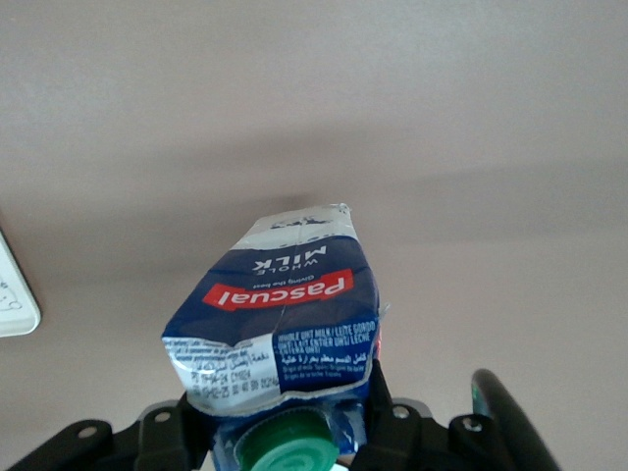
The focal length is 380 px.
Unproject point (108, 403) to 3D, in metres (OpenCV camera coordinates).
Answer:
(-0.334, 0.268, 0.604)

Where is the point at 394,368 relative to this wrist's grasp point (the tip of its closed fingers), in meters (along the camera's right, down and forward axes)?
(0.121, 0.125, 0.368)

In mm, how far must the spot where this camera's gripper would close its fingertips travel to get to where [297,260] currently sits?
50

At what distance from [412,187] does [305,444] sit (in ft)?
1.171

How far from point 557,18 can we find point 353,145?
227mm

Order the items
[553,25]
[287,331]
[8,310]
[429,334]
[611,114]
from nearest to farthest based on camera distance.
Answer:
[287,331] → [553,25] → [611,114] → [429,334] → [8,310]

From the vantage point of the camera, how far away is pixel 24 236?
0.498m

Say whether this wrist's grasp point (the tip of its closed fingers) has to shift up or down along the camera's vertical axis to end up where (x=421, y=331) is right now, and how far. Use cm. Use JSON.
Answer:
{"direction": "down", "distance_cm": 6.6}

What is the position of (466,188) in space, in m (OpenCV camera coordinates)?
(0.170, -0.055, 0.429)

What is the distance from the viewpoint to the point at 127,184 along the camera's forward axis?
46.1cm

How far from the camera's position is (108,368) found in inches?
22.64

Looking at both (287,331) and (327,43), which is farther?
(327,43)

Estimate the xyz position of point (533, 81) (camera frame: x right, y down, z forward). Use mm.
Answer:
(221, -158, 382)

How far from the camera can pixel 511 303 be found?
0.479 m

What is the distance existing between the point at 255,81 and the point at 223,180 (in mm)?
117

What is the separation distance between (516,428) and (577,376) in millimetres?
527

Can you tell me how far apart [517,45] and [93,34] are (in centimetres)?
43.7

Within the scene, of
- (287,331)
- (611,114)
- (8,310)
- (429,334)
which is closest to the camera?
(287,331)

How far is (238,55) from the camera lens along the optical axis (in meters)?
0.396

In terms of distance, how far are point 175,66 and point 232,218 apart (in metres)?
0.178

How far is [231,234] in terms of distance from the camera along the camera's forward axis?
1.556ft

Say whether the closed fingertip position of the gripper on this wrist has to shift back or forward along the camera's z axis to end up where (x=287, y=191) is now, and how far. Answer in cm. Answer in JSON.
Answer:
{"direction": "forward", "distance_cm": 28.4}

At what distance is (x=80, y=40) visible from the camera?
402 mm

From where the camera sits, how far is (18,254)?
0.509m

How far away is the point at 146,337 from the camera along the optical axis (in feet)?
1.790

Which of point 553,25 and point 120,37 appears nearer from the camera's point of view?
point 553,25

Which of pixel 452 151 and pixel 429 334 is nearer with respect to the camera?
pixel 452 151
